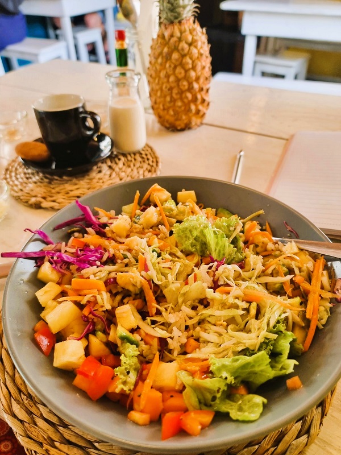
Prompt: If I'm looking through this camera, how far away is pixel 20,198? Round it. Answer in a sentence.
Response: Seen from the camera, pixel 20,198 lies at a depth of 58 centimeters.

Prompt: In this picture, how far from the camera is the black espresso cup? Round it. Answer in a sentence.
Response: Along the camera's viewing axis, the black espresso cup is 60 centimeters out.

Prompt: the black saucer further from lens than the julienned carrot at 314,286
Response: Yes.

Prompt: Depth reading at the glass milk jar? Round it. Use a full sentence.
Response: The distance between the camera and the glass milk jar comes out to 64 centimeters.

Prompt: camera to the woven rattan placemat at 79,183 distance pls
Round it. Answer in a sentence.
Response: Relative to the camera, the woven rattan placemat at 79,183 sits at a depth of 60 centimeters.

